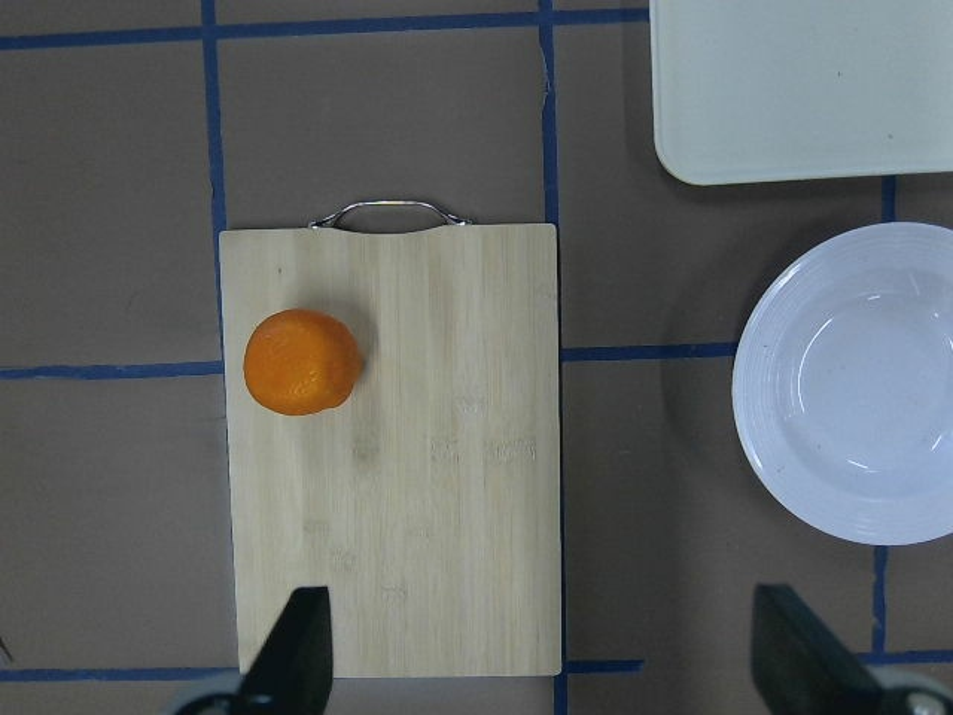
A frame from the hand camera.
Which direction, right or left, do you sweep the orange at 303,356 to get it farther from the gripper, as the camera sees it? left
Would shoving the round plate at 842,386 rightward bring it closer to the middle of the picture? no
